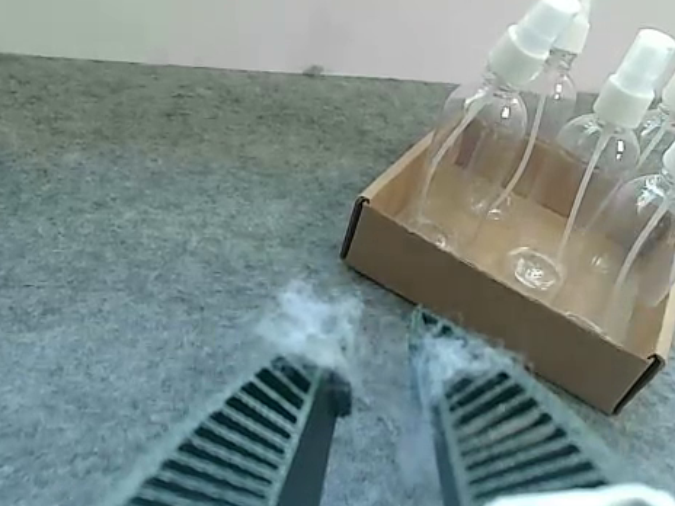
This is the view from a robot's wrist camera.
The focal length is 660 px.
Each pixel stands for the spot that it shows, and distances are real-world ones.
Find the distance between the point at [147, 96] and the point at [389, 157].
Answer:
15.6 cm
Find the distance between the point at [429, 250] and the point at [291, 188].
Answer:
10.9 cm
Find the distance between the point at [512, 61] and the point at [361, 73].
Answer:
23.7 cm
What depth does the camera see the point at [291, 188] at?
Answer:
37.7 cm
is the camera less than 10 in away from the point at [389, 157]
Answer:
nope
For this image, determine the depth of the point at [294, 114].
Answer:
44.5 cm
